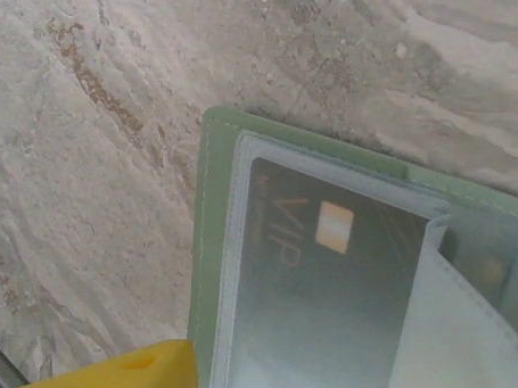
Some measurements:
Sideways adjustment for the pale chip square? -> 0.8 centimetres to the right
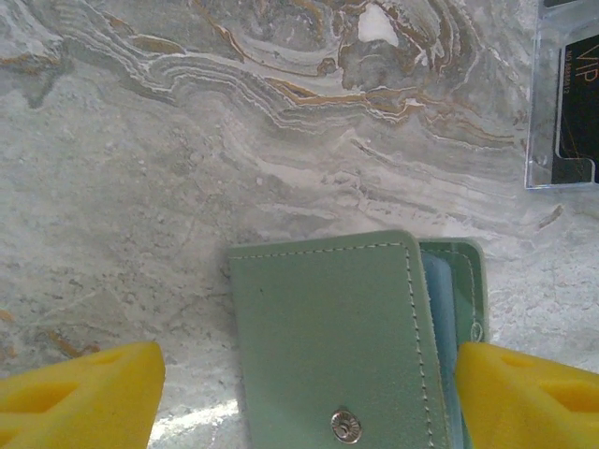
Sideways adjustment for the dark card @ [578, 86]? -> 15.0 centimetres to the right
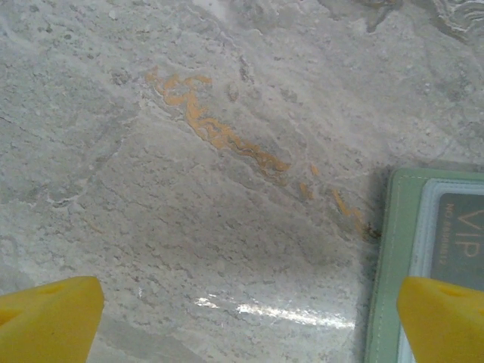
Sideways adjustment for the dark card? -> 8.6 centimetres to the right
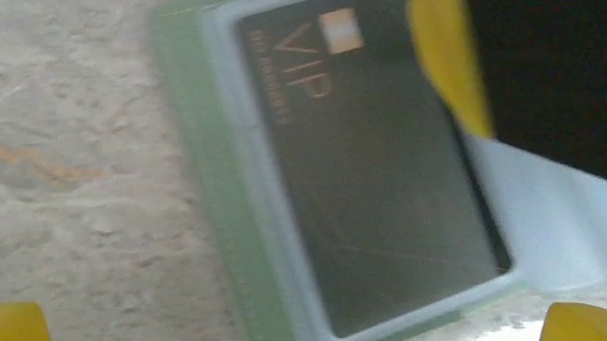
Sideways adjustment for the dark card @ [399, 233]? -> 2.8 centimetres to the right
